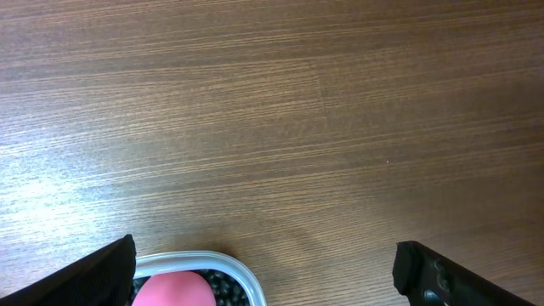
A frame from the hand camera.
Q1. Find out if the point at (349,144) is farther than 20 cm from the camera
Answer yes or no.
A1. yes

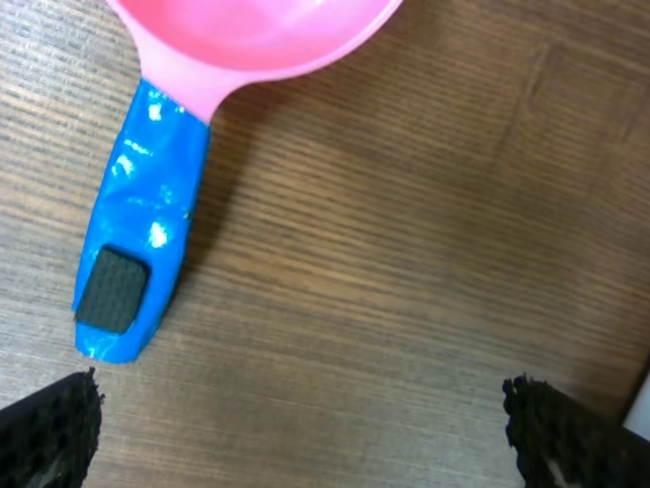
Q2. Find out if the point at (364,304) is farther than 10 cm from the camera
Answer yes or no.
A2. yes

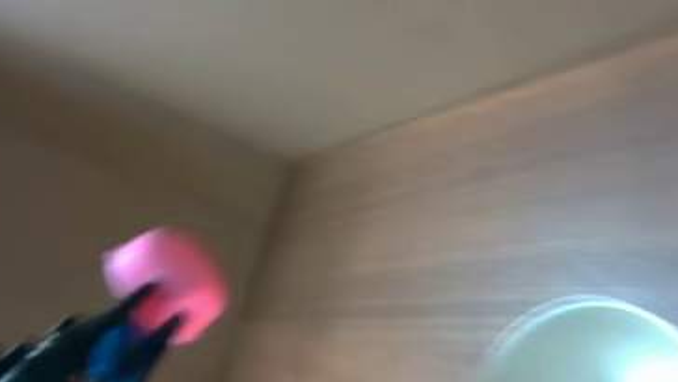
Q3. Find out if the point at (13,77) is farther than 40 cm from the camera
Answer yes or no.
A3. yes

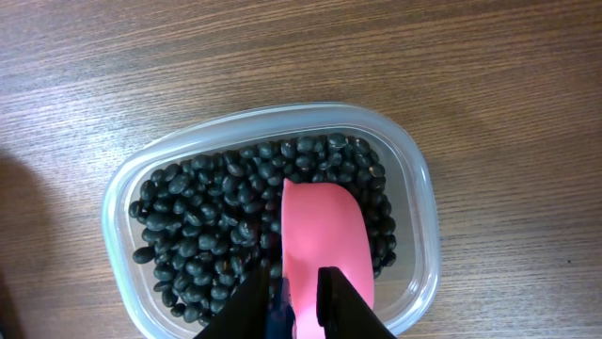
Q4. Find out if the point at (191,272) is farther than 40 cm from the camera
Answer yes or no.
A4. no

